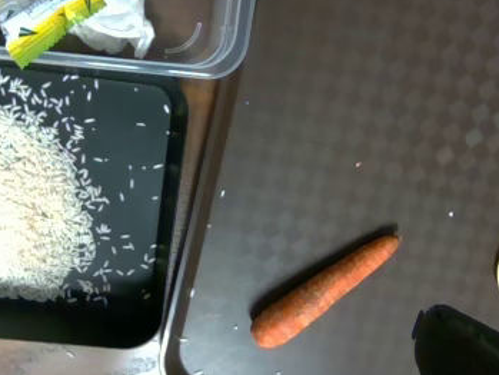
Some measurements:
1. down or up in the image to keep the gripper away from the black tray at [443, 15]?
Down
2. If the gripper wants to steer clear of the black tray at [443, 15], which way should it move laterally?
Left
